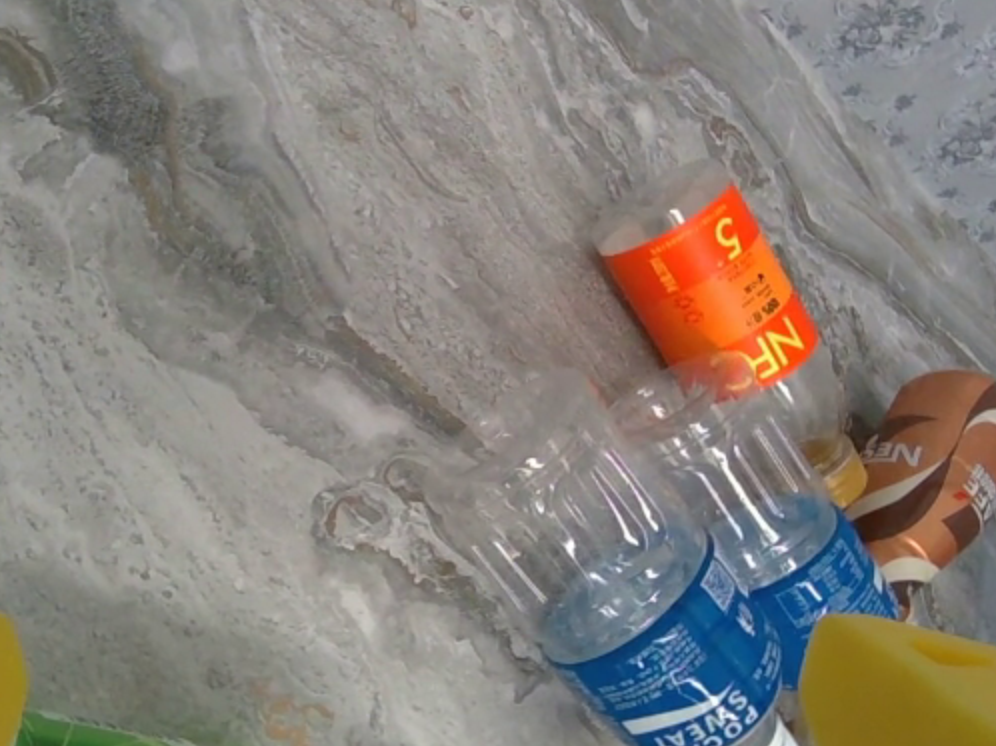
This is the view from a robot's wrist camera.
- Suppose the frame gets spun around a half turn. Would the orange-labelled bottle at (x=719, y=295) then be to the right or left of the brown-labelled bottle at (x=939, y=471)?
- right
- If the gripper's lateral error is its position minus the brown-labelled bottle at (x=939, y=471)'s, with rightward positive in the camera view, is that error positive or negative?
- negative
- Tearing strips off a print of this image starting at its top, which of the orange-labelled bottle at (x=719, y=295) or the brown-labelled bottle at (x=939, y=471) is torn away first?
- the orange-labelled bottle
